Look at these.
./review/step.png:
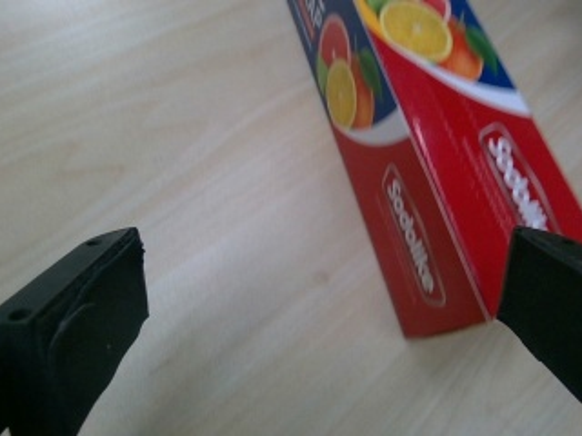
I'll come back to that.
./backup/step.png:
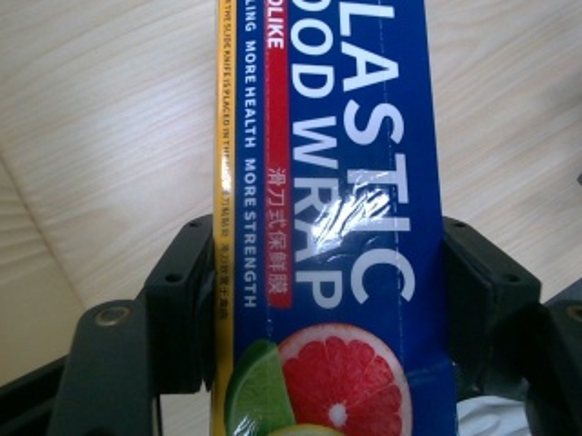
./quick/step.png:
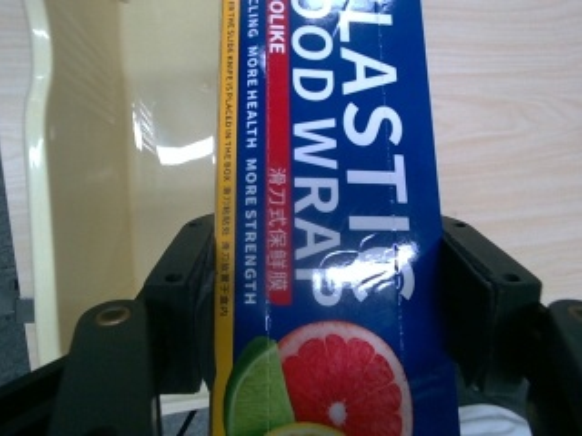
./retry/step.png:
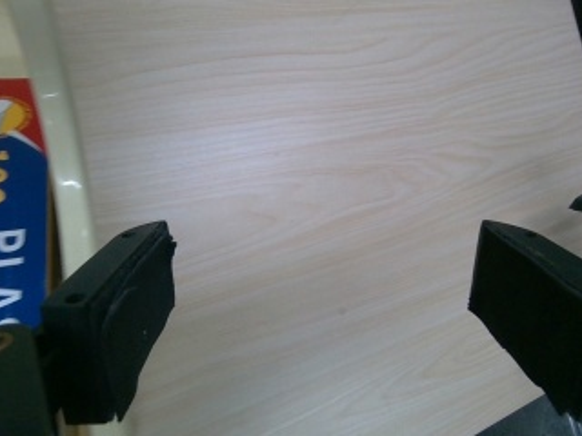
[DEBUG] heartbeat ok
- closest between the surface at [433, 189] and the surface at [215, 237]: The surface at [215, 237]
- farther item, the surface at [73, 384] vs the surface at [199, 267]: The surface at [199, 267]
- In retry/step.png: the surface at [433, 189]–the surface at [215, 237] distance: 21 cm
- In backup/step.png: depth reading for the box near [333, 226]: 9 cm
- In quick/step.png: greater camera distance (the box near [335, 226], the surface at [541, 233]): The surface at [541, 233]
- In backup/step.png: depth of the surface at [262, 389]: 8 cm
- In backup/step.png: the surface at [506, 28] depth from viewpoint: 33 cm
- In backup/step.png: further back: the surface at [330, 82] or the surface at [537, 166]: The surface at [537, 166]
